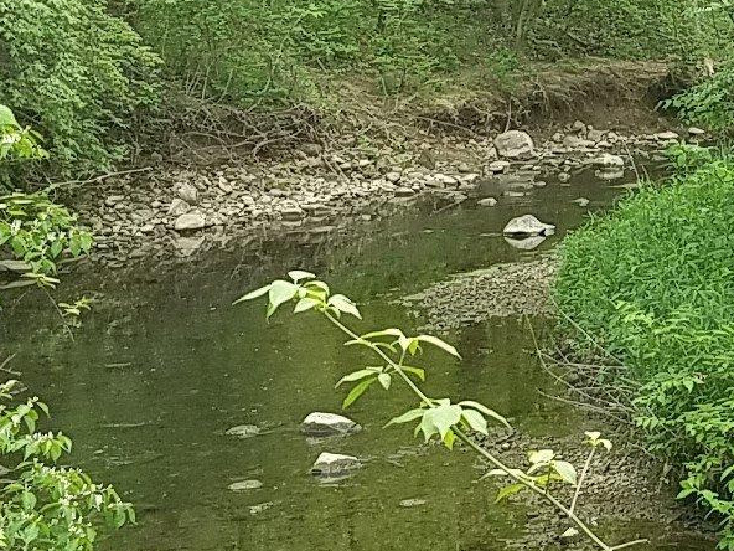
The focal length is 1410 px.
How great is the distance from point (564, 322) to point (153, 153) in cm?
1002

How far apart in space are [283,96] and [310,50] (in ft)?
6.76

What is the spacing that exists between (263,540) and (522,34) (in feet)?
62.4

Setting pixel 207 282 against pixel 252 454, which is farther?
pixel 207 282

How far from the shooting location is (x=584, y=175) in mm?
20839

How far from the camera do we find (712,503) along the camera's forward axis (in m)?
7.08

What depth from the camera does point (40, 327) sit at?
46.5ft

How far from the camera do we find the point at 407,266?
15.7 m

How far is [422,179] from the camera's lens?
850 inches

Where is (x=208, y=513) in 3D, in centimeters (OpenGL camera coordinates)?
(-100, -149, -879)

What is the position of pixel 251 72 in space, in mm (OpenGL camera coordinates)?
(-1765, 3075, -21321)

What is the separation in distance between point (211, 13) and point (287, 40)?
1862 millimetres

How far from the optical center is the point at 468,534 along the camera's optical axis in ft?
26.7

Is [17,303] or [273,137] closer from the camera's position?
[17,303]

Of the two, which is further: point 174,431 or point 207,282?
point 207,282

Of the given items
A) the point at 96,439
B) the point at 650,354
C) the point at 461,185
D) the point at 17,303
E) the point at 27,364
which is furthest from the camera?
the point at 461,185

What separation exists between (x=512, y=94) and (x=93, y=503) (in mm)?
20720

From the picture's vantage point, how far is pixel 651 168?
20.6 metres

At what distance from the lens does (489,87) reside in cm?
2478

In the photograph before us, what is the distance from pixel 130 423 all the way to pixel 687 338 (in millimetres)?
4501

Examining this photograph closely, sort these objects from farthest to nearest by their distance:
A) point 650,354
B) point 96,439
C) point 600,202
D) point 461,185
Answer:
point 461,185, point 600,202, point 96,439, point 650,354

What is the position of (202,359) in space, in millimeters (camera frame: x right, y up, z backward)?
(-1468, -747, -12485)

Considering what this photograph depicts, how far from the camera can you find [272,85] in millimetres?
21439
